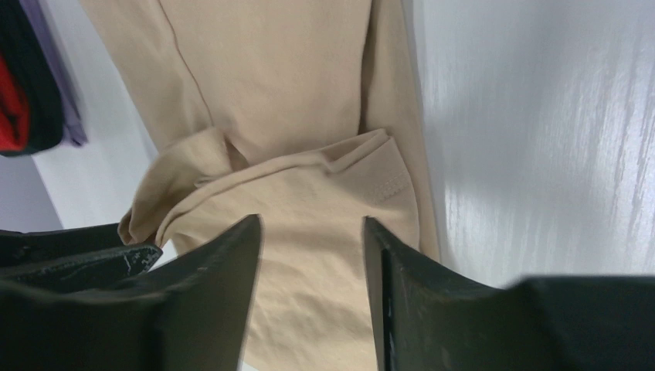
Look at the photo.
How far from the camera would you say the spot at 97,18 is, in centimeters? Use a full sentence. Along the camera's viewing axis, the spot at 97,18 is 28.3 cm out.
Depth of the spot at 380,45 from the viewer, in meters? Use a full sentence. From where the picture was taken, the spot at 380,45 is about 0.156 m away.
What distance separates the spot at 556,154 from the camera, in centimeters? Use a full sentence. The spot at 556,154 lies at roughly 13.2 cm from the camera.
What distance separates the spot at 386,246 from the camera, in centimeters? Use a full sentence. The camera is separated from the spot at 386,246 by 10.2 cm.
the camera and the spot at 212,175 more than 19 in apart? no
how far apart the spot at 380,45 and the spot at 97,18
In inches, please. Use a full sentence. The segment joining the spot at 380,45 and the spot at 97,18 has a length of 10.5 in.
